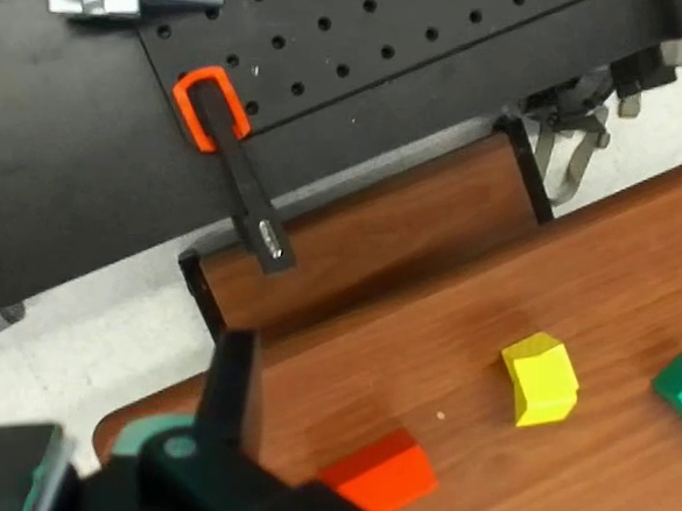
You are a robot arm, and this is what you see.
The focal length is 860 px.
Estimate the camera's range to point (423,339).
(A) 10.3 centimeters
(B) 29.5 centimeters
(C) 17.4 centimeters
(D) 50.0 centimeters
(D) 50.0 centimeters

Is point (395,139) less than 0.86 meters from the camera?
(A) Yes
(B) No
(A) Yes

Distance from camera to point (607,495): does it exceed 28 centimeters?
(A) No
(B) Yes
(B) Yes

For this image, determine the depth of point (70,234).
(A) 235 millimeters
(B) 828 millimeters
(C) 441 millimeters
(C) 441 millimeters

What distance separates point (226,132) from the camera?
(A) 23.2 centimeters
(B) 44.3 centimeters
(B) 44.3 centimeters

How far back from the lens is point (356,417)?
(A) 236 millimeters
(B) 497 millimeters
(B) 497 millimeters

